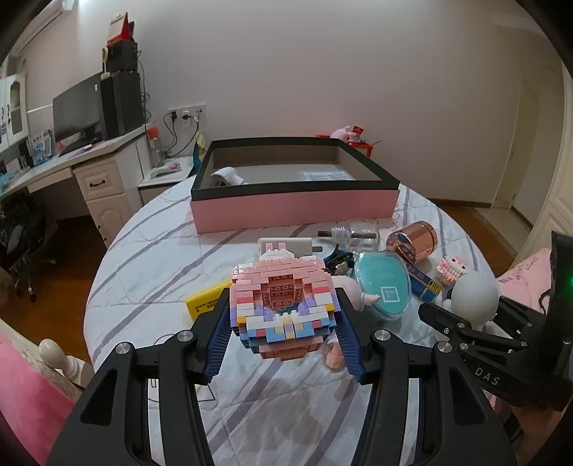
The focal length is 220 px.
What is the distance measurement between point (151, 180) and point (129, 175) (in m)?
0.15

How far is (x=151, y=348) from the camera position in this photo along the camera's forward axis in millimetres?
68

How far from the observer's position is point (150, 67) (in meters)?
0.89

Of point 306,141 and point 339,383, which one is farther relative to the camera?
point 306,141

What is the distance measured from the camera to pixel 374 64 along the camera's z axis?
3.511ft

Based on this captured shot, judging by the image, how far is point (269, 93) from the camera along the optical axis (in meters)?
1.16

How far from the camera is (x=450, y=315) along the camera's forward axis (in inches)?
4.82

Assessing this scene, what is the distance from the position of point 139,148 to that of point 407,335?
136.6 cm

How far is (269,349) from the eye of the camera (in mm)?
84

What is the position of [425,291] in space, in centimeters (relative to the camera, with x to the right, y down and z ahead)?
(14.3, 5.6, 18.1)

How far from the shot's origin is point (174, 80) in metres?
0.99

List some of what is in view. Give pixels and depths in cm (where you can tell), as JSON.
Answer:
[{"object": "yellow bar", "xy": [206, 301], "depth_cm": 16.5}, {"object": "striped round table", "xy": [161, 251], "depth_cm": 22.9}, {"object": "white charger", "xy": [290, 245]}, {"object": "glass bottle", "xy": [355, 233]}]

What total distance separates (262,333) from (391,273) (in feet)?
0.47

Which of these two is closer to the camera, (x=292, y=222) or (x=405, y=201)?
(x=292, y=222)

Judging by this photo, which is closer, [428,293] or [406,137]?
[428,293]

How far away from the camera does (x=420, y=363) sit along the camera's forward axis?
0.193 ft

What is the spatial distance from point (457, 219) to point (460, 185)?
17.28 inches

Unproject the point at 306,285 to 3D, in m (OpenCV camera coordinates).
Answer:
(0.012, 0.023, 0.101)
